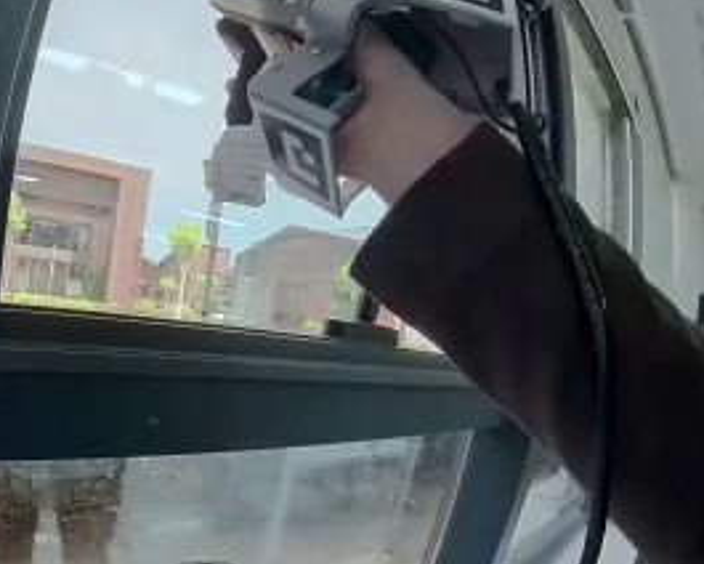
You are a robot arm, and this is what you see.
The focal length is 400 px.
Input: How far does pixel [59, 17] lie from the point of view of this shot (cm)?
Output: 27 cm
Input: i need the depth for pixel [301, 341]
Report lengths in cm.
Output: 38 cm
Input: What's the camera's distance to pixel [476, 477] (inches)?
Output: 31 in
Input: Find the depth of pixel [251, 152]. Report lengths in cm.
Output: 25 cm
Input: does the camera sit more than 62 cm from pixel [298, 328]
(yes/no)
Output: no
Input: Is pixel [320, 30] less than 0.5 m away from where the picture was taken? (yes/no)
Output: yes
